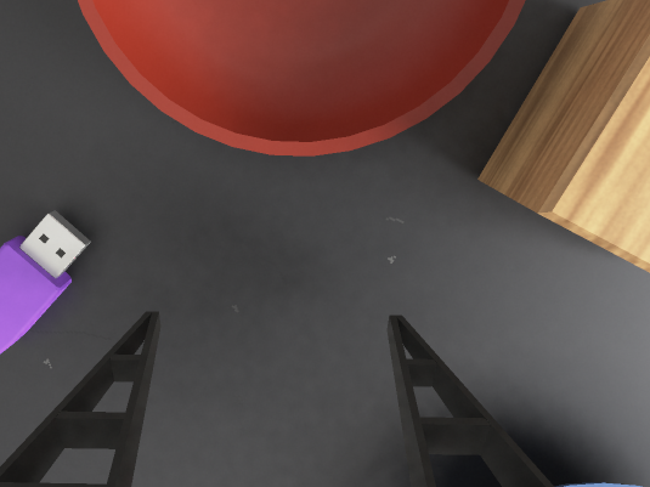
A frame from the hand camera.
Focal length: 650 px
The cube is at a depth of 11.2 centimetres.
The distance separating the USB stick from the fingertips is 6.3 centimetres.
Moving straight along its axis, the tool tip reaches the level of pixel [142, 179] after 2.7 centimetres.
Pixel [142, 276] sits 3.8 centimetres from the gripper's fingertips.
